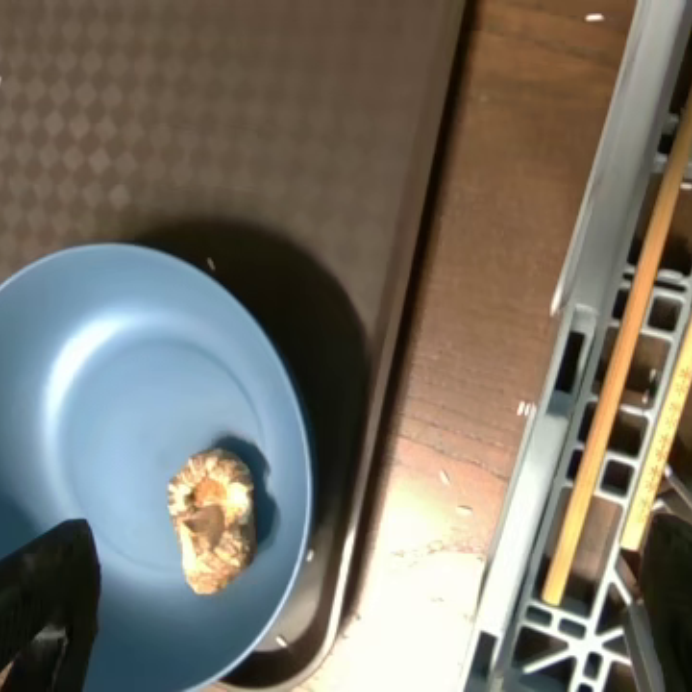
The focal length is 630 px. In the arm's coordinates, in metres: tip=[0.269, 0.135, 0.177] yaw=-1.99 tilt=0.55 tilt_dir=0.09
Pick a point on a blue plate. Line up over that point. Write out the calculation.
Blue plate: at (114, 373)
Going straight down, the gripper lands at: (498, 442)
Error right in the image ≈ -0.194 m
Error up in the image ≈ 0.028 m
Image right, in the arm's axes = (cos(yaw), sin(yaw)) = (cos(-1.99), sin(-1.99)) = (-0.407, -0.913)
Image up, in the arm's axes = (-sin(yaw), cos(yaw)) = (0.913, -0.407)
Move = error right × image right + error up × image up = -0.194 × (-0.407, -0.913) + 0.028 × (0.913, -0.407) = (0.105, 0.166) m
Target = tip + move = (0.269, 0.135) + (0.105, 0.166) = (0.374, 0.301) m
Length of the move = √(0.105² + 0.166²) = 0.196 m
Already lined up (within 0.02 m)? 0.196 ≥ 0.02, so no
